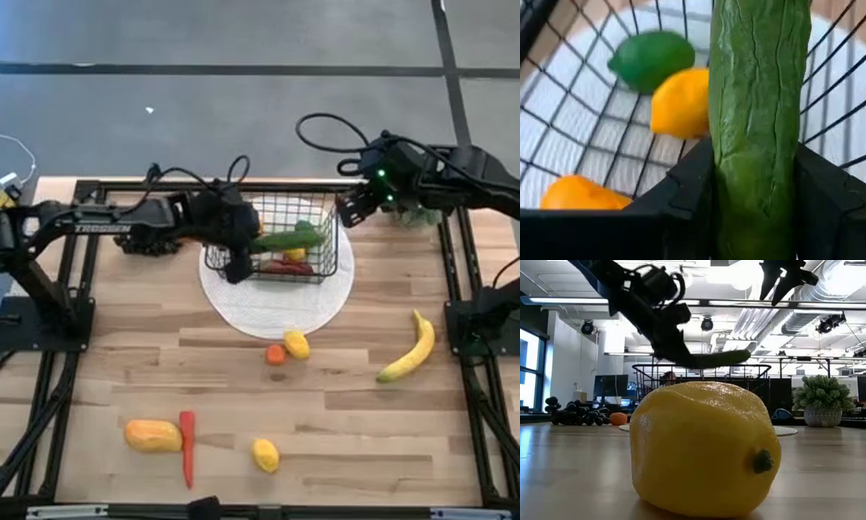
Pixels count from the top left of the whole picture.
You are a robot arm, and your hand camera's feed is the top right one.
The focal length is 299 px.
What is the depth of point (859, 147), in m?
0.245
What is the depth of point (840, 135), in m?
0.250
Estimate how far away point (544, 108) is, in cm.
25.9
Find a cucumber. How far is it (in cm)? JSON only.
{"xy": [758, 78], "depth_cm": 8.4}
